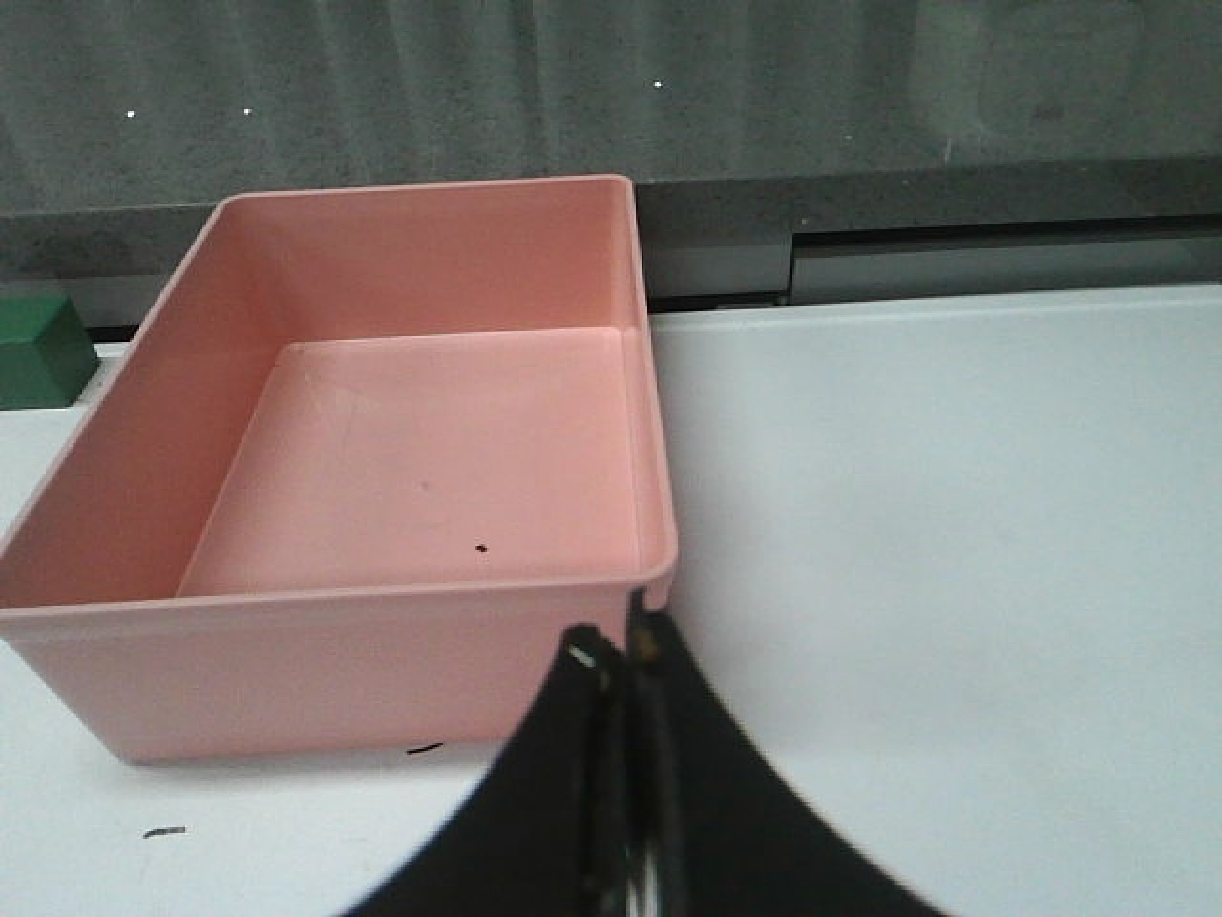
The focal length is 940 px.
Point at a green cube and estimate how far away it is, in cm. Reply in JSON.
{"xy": [48, 362], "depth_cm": 54.9}
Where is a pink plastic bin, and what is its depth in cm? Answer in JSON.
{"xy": [367, 463], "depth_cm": 50.8}
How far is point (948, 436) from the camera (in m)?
0.513
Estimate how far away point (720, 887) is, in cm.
6.3
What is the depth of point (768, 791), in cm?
7.6
